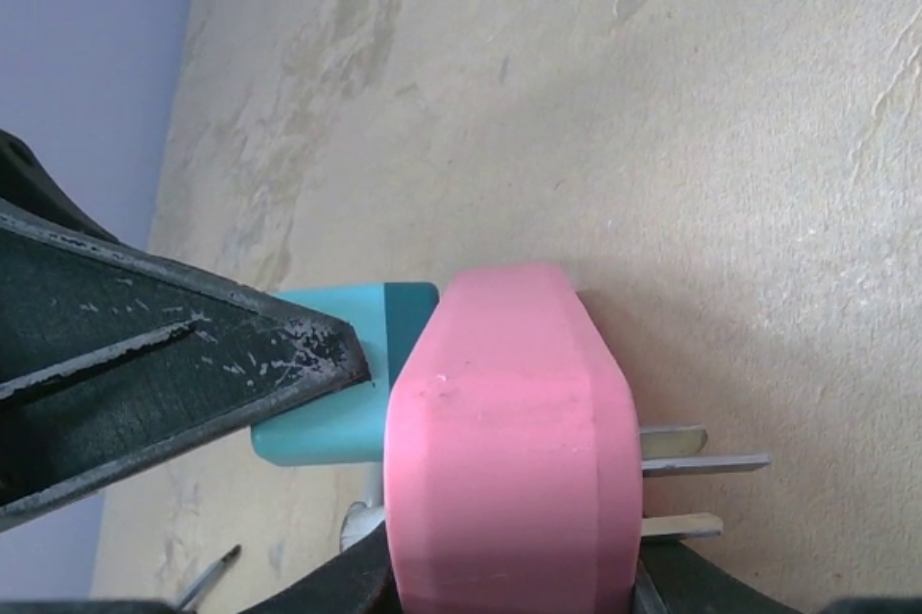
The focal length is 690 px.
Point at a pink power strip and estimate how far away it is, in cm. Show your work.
Pixel: (513, 448)
Endpoints: (388, 513), (641, 513)
Size in pixels = 641 − 388 = 253 px
Physical size ≈ 3.0 cm
Distance = focal length × physical size ÷ size in pixels = 690 × 3.0 ÷ 253 = 8.2 cm
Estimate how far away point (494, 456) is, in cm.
8.1
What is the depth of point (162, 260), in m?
0.143
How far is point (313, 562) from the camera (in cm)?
29.6
